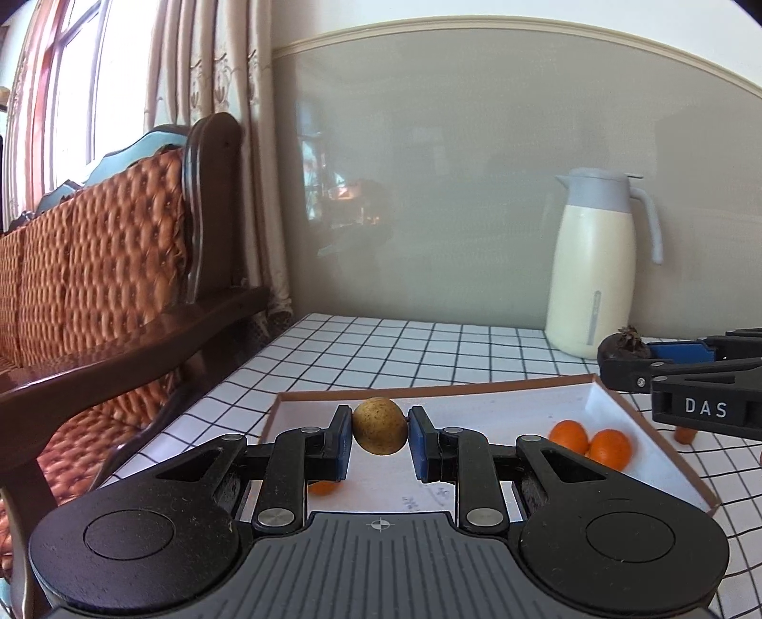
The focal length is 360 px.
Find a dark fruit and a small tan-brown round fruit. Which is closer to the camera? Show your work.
Dark fruit: pixel (625, 344), depth: about 18.5 cm
Small tan-brown round fruit: pixel (379, 424), depth: about 13.2 cm
Depths: 13.2 < 18.5
Closer: small tan-brown round fruit
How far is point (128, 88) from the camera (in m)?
0.770
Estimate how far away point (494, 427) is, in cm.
32.8
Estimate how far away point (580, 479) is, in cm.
7.4
